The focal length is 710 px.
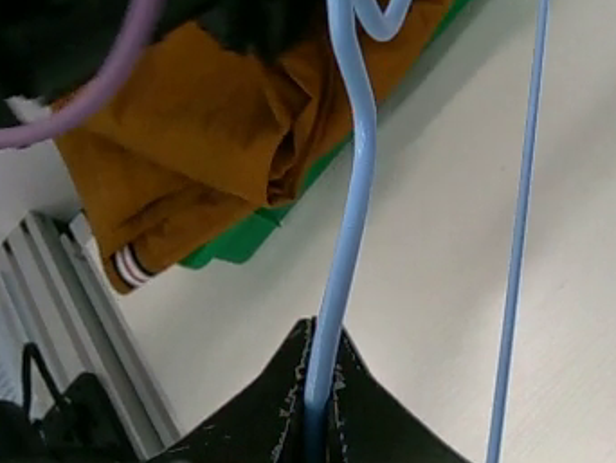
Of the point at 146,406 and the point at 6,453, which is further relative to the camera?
the point at 146,406

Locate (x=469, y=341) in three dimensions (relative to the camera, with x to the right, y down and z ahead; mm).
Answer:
(99, 68, 431)

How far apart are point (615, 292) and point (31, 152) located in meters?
0.55

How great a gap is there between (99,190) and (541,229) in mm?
308

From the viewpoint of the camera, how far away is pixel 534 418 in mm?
397

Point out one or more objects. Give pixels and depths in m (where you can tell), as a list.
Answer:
- brown cloth [209,123]: 0.449 m
- wire [361,137]

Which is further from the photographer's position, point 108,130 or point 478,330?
point 108,130

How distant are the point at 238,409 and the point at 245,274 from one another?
453 mm

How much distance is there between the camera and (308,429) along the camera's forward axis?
3.75 inches

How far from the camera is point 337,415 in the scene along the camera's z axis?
9.5 centimetres

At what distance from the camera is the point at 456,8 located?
0.49 m

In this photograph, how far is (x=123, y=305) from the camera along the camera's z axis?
2.027 feet

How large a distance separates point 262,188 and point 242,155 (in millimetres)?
24

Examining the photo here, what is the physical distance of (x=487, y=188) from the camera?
45.4 centimetres

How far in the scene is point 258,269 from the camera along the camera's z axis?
21.36 inches

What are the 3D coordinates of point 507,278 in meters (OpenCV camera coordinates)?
(0.122, 0.029, 0.430)

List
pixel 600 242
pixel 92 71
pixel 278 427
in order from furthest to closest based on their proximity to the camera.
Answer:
pixel 600 242 > pixel 92 71 > pixel 278 427

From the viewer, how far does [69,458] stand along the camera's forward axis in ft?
1.72
